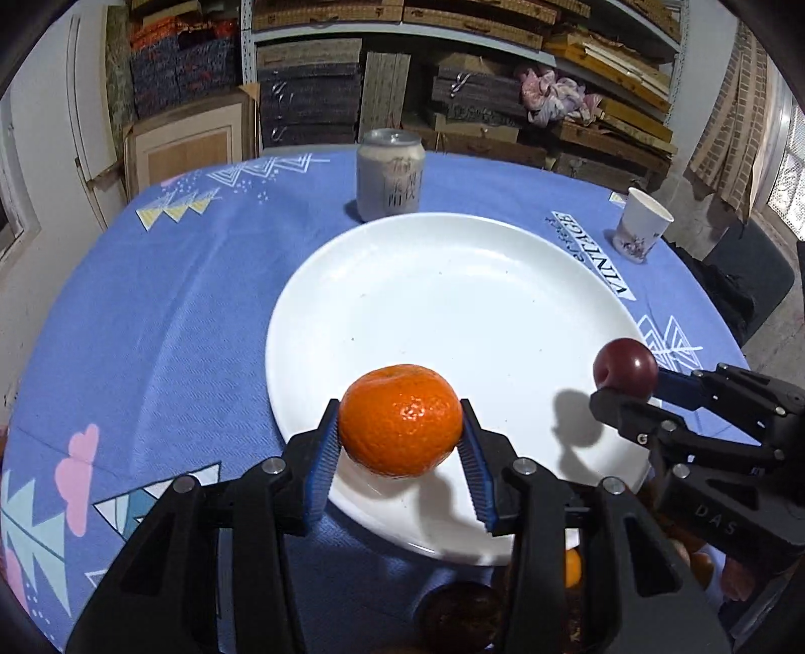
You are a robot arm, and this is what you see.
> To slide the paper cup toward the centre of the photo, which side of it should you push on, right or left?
right
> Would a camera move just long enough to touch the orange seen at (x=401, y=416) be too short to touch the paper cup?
yes
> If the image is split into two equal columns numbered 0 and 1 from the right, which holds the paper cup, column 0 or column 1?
column 0
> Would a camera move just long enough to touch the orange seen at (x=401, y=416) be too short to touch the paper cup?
yes
